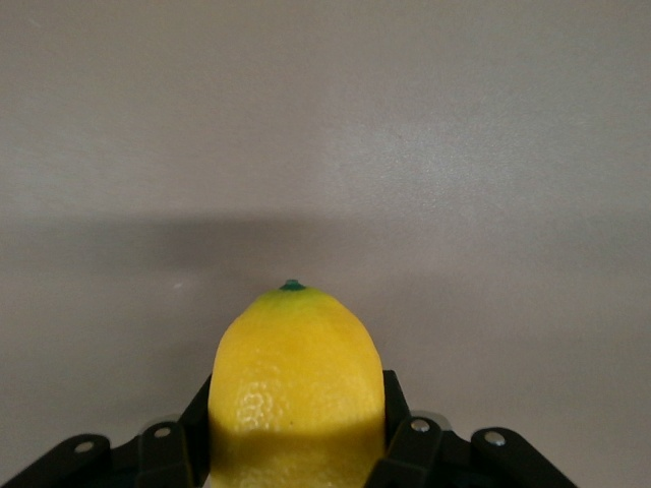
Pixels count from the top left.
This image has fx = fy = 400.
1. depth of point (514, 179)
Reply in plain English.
0.207m.
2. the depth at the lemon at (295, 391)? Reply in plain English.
Its depth is about 0.113m.
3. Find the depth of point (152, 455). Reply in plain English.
Roughly 0.101m from the viewpoint.
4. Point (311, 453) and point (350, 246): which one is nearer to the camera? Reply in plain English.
Point (311, 453) is in front.
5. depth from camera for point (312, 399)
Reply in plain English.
About 0.112m from the camera.
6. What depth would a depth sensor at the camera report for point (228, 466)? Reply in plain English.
Approximately 0.113m.
